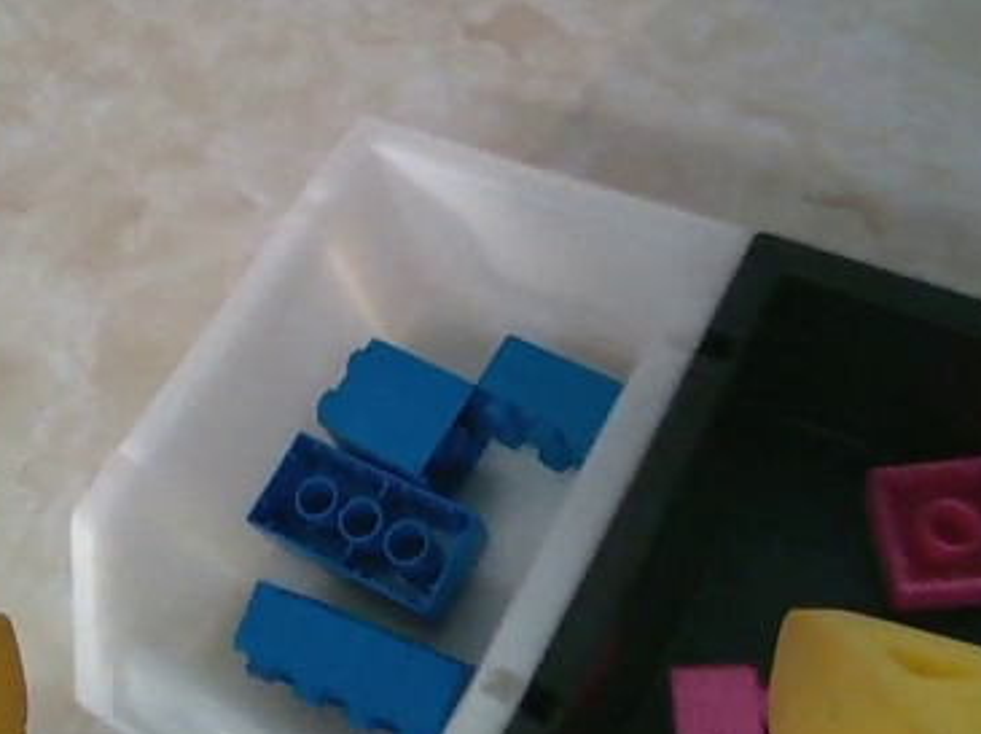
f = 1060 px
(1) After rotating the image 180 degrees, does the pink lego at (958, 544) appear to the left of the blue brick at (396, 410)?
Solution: yes
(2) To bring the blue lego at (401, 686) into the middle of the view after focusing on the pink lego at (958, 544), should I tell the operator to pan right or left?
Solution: left
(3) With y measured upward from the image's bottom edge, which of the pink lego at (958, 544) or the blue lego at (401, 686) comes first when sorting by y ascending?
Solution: the blue lego
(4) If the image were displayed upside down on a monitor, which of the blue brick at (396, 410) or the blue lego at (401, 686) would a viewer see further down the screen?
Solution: the blue brick
